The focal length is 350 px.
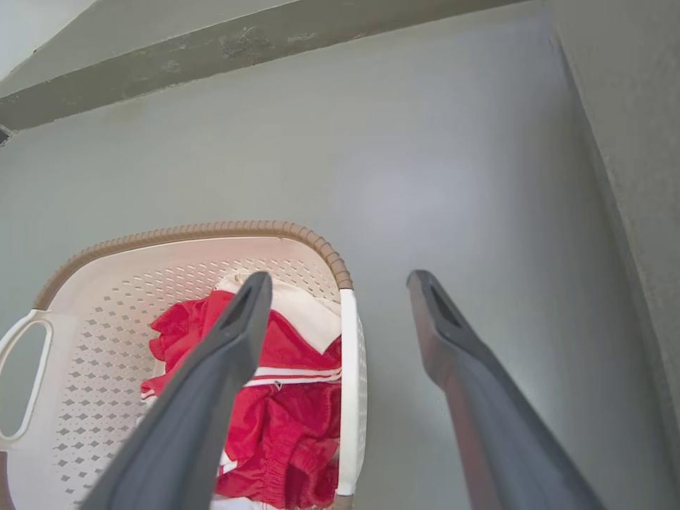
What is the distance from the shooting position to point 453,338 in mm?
80

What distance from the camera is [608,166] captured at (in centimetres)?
24.4

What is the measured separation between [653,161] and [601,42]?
101mm

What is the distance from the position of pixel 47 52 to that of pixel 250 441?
782 mm

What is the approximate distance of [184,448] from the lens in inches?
2.37

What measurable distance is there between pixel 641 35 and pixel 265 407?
33.0 cm

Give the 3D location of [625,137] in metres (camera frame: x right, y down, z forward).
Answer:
(0.180, -0.074, 0.216)

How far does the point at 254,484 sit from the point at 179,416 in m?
0.224

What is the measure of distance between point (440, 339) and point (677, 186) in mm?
183

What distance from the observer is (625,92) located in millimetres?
208

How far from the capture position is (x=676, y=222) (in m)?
0.177

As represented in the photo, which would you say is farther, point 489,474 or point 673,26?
point 673,26

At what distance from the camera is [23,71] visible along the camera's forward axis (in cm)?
59.6

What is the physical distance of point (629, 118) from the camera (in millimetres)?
210

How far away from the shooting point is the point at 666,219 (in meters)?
0.187

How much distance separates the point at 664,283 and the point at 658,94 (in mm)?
104

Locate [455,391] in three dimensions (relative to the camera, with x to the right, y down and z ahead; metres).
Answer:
(0.025, 0.029, 0.075)

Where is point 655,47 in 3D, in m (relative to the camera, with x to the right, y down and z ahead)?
(0.167, -0.110, 0.177)

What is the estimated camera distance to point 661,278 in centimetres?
19.8
